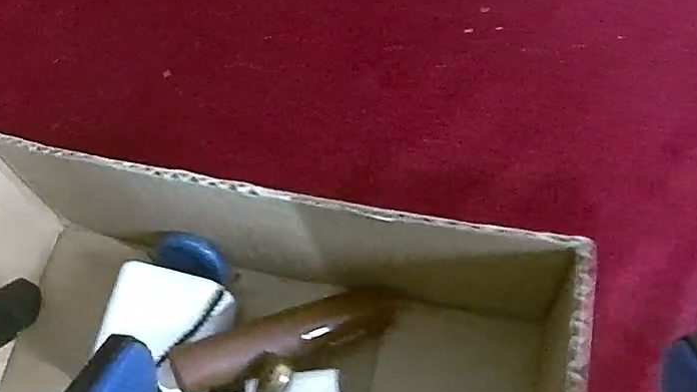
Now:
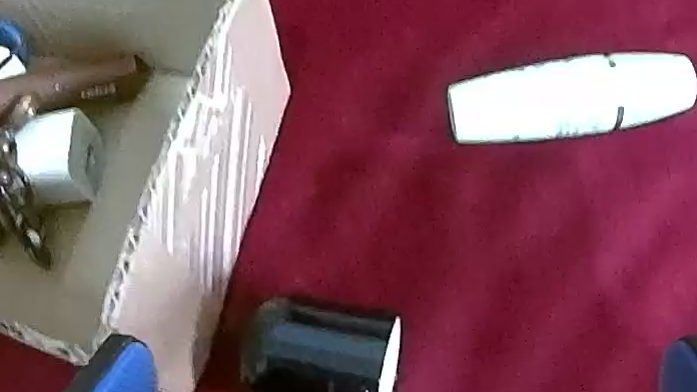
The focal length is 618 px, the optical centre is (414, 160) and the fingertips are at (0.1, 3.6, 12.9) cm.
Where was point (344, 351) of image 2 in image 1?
out of view
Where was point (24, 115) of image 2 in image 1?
[279, 386]
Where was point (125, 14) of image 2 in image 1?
[389, 262]
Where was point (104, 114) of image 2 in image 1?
[351, 355]
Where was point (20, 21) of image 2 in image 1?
[217, 240]
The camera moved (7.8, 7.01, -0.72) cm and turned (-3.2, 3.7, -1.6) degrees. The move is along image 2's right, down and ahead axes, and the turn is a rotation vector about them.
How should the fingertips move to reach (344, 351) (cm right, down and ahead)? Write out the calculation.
In image 1: out of view, so can't triangulate
Depth by eye ~ 15.0 cm
Right of the camera ~ -1.8 cm
Down from the camera ~ 4.8 cm
From the fingertips = (right, down, depth) - fingertips = (-1.8, 4.8, 15.0) - (0.1, 3.6, 12.9) = (-1.9, 1.2, 2.1) cm
Between the fingers? no
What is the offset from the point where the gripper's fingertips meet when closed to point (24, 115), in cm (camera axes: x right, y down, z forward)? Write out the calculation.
In image 1: (279, 386)
Lens distortion: too large to triangulate
Depth by eye ~ 17.6 cm
Right of the camera ~ -13.0 cm
Down from the camera ~ -1.5 cm
From the fingertips = (right, down, depth) - fingertips = (-13.0, -1.5, 17.6) - (0.1, 3.6, 12.9) = (-13.1, -5.1, 4.7) cm
Between the fingers? no
